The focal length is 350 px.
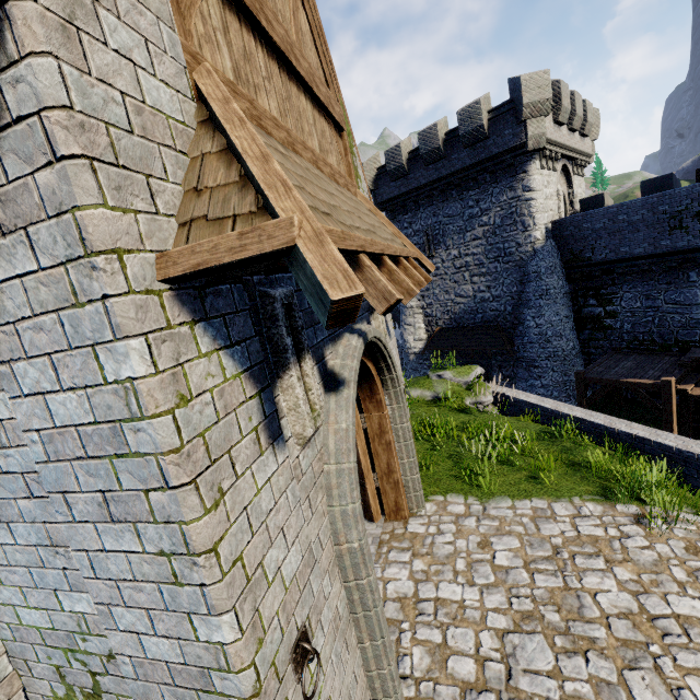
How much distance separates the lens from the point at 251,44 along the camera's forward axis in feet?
10.7

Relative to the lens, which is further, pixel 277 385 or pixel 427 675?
pixel 427 675

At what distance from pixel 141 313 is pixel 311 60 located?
17.4ft

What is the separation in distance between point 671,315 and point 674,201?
5099 mm

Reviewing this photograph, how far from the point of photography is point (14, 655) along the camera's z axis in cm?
293

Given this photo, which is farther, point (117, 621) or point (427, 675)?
point (427, 675)

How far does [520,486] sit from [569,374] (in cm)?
1460

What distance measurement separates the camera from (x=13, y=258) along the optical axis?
1.60 m

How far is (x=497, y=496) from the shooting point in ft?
22.3

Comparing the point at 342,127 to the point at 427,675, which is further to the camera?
the point at 342,127

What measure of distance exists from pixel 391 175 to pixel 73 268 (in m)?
23.8

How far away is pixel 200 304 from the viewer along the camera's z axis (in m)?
1.95

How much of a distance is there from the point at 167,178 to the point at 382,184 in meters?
24.1

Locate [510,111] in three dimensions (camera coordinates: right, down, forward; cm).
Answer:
(787, -1174, 1719)

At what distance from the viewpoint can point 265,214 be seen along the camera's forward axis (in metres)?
1.67

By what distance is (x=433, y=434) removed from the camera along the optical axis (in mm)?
9766

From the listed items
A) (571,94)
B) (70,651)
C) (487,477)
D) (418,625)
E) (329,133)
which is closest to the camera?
(70,651)

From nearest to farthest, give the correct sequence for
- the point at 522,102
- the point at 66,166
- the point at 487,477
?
the point at 66,166 → the point at 487,477 → the point at 522,102

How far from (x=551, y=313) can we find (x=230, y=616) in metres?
20.4

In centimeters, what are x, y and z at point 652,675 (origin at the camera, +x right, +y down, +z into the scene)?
(315, 339, 365)

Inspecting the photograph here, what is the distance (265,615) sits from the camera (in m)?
2.09

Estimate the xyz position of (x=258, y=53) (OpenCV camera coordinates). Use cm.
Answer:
(-89, -289, 341)

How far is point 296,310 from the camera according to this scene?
116 inches
